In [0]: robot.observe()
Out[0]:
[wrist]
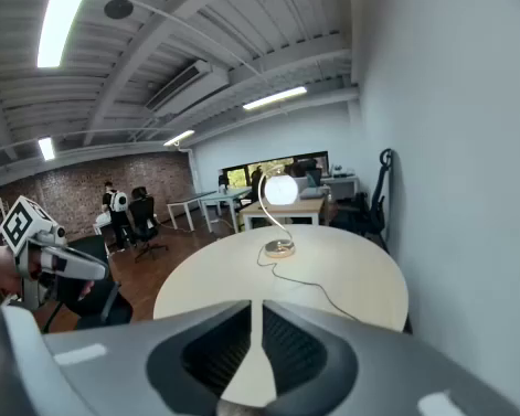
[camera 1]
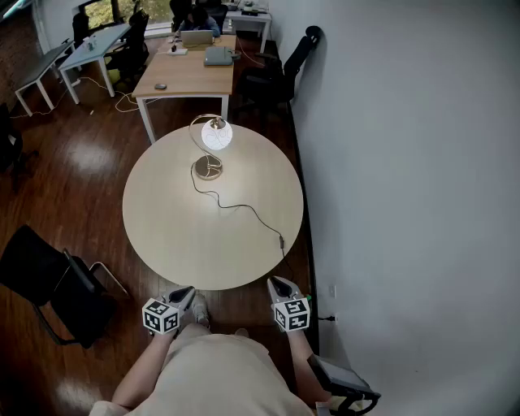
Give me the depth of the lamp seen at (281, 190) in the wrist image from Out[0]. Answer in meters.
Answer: About 0.64 metres.
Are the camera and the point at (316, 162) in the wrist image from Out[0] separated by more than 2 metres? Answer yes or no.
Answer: Yes.
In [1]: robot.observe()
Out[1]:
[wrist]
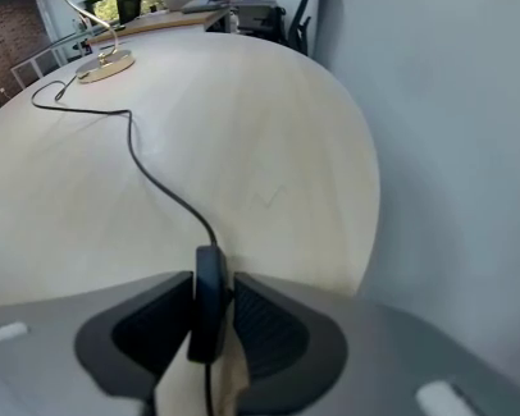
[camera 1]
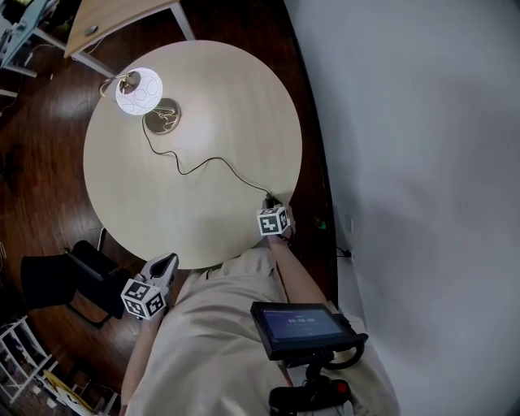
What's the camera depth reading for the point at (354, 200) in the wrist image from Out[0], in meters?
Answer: About 1.65 metres.
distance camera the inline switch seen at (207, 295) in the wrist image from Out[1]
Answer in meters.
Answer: About 0.10 metres.
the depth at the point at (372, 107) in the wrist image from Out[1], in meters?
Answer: About 0.67 metres.
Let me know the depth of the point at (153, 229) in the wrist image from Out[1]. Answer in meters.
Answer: About 0.13 metres.
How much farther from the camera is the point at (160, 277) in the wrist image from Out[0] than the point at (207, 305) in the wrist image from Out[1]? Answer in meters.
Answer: 1.99 metres.
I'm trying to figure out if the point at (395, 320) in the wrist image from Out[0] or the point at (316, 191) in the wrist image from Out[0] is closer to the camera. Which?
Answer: The point at (395, 320) in the wrist image from Out[0].
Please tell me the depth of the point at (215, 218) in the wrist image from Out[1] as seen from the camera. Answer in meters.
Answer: About 0.14 metres.
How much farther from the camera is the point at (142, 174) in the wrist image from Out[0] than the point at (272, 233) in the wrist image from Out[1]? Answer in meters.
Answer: 4.71 metres.
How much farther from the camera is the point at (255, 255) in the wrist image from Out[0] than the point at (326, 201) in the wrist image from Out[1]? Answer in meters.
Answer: 0.63 metres.
